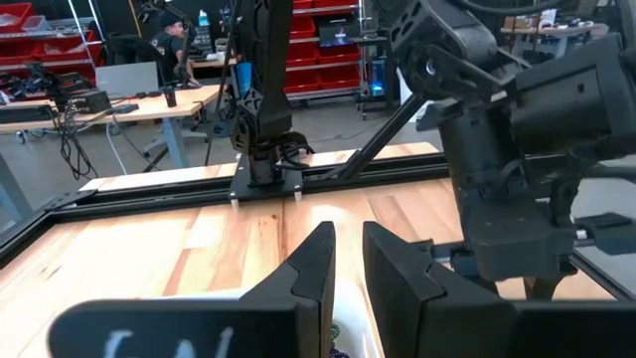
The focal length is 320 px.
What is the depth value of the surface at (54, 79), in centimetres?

167 centimetres

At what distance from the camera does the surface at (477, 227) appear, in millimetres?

238 millimetres

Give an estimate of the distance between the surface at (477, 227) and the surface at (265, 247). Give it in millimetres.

279 millimetres

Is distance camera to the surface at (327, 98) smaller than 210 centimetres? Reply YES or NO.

NO

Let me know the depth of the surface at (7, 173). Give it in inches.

83 inches

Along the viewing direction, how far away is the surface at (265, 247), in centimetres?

43 centimetres

